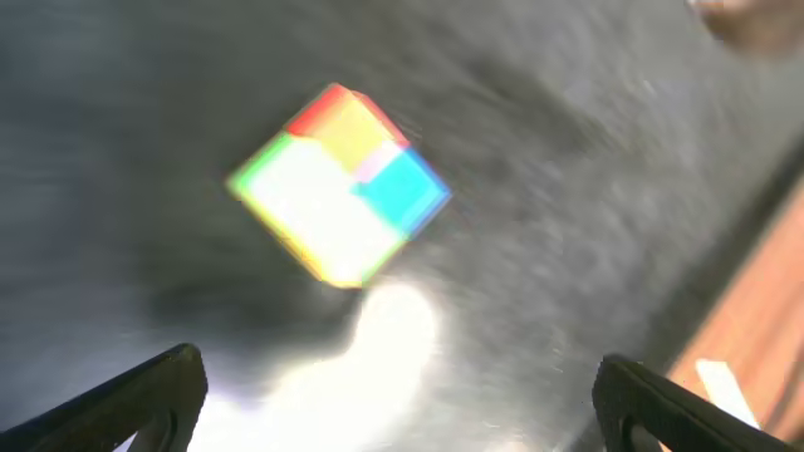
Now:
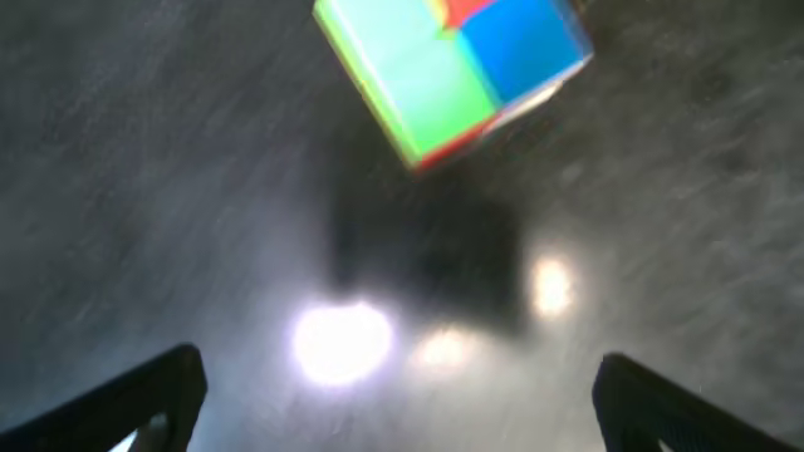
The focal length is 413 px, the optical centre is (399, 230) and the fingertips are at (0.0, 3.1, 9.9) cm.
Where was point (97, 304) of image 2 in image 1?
out of view
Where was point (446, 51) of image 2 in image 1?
[360, 204]
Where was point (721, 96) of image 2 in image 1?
[504, 176]
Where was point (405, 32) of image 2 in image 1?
[328, 197]
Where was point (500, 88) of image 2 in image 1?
[399, 221]
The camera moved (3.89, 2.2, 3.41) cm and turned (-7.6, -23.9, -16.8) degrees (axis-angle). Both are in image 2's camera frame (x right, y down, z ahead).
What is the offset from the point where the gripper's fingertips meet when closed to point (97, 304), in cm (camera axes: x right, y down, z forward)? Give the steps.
Same point in image 1: out of view, so can't triangulate
Estimated depth ≈ 17.8 cm
Right of the camera ≈ -13.2 cm
Down from the camera ≈ 3.2 cm
Offset = (right, down, depth) - fingertips = (-13.2, 3.2, 17.8) - (0.0, 3.1, 9.9) = (-13.2, 0.1, 7.9) cm
Would the fingertips close on that exact spot? no
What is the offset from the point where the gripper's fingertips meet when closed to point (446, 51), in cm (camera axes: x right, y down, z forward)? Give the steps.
Same point in image 1: (360, 204)
Lens distortion: small
Without the rotation = (360, 204) rotated by (7.6, 23.9, 16.8) degrees = (555, 161)
Parallax in y = 161 - 51 = 110 px
Pixels from centre = 161 - 230 = -69 px
Depth = (focal length * move down - pixels from centre * move ahead) / parallax = (413 * 2.2 - (-69) * 3.41) / 110 = (908.6 - (-235.29)) / 110 = 1143.89 / 110 = 10.4 cm
Right of the camera = (x - centre x) * depth / focal length = (446 - 399) * 10.4 / 413 = 1.2 cm
Down from the camera = (y - centre y) * depth / focal length = (51 - 230) * 10.4 / 413 = -4.5 cm
Offset = (right, down, depth) - fingertips = (1.2, -4.5, 10.4) - (0.0, 3.1, 9.9) = (1.2, -7.6, 0.5) cm
Would the fingertips close on that exact spot? no
